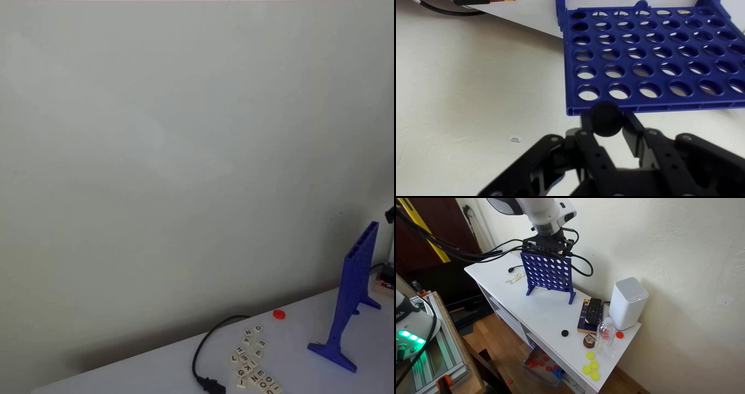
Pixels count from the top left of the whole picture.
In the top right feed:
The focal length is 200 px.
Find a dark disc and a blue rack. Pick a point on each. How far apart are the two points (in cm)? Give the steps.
Dark disc: at (605, 118), depth ≈ 17.1 cm
Blue rack: at (653, 60), depth ≈ 24.2 cm
Difference across the image ≈ 9.5 cm
Depth difference = 24.2 - 17.1 = 7.1 cm
Distance = sqrt(difference across the image^2 + depth difference^2) = sqrt(9.5^2 + 7.1^2) = 11.9 cm
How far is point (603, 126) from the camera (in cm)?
17.1
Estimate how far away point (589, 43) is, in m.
0.26
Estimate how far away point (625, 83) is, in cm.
22.1
